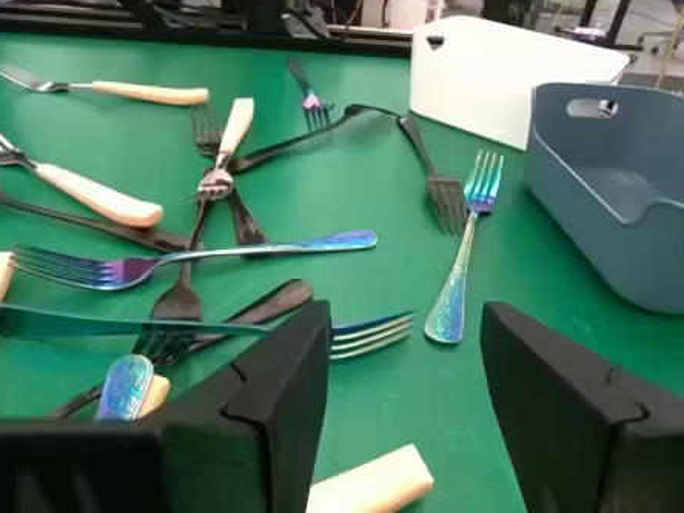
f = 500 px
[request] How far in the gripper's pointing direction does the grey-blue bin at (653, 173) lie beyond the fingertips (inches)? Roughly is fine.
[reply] Roughly 13 in ahead of the tips.
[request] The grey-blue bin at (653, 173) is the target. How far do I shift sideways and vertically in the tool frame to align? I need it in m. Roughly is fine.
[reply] The alignment correction needed for the grey-blue bin at (653, 173) in gripper coordinates is 0.24 m to the right and 0.04 m down.
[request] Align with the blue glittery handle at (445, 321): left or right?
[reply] right
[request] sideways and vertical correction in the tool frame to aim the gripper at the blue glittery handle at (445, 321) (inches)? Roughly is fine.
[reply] Move 1 in to the right and 3 in down.
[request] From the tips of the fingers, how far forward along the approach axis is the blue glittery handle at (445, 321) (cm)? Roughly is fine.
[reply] About 14 cm along the axis.
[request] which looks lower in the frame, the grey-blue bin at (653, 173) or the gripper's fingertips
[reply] The gripper's fingertips are lower in the frame.
